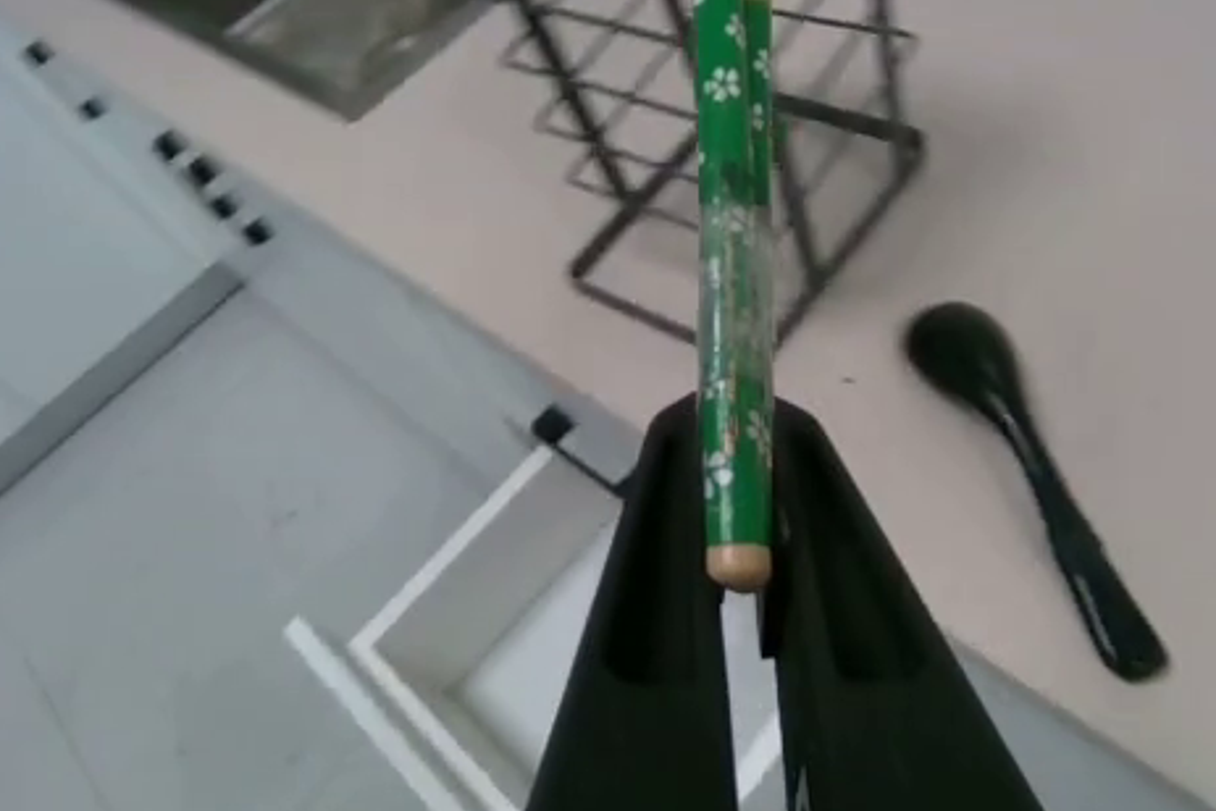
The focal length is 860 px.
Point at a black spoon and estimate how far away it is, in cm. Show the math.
Position in the image: (959, 353)
Opposite edges: (933, 309), (1163, 667)
Size in the image = √((1163 - 933)² + (667 - 309)²) = 426 px
Actual size ≈ 15.3 cm
Depth = focal length · actual size / size in the image = 860 · 15.3 / 426 = 30.9 cm
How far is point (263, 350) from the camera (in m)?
1.559
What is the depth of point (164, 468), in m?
1.513
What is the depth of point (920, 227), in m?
0.398
